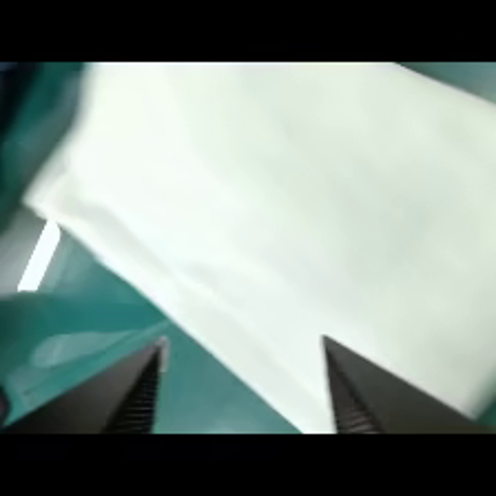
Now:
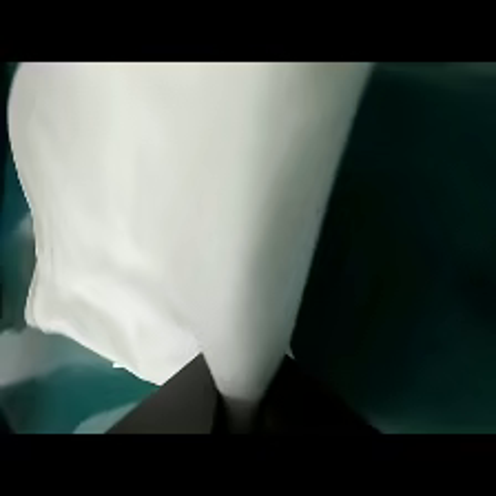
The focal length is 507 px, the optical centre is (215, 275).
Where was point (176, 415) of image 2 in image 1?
on the gripper
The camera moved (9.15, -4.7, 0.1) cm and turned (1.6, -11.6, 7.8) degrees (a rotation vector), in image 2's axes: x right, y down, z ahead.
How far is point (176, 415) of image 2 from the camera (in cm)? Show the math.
Match in image 1: it moves with the camera, so can't triangulate
Estimated depth ~ 11.1 cm
